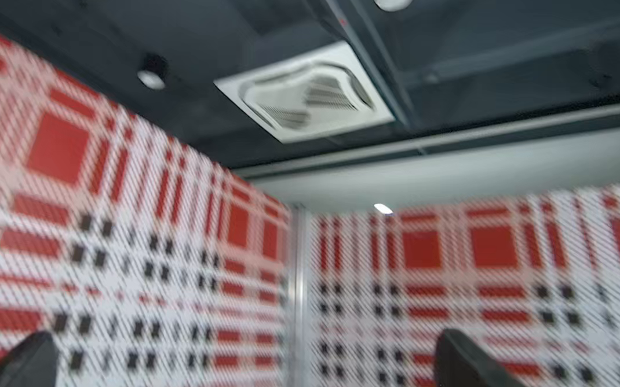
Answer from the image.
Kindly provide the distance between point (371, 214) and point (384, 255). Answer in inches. 3.1 inches.
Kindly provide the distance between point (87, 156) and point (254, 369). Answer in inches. 17.0 inches.
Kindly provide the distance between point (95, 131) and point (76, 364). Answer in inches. 9.5 inches.
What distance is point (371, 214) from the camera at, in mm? 862 millimetres.
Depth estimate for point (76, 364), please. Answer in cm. 40.7 centimetres.
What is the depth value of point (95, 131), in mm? 436 millimetres.
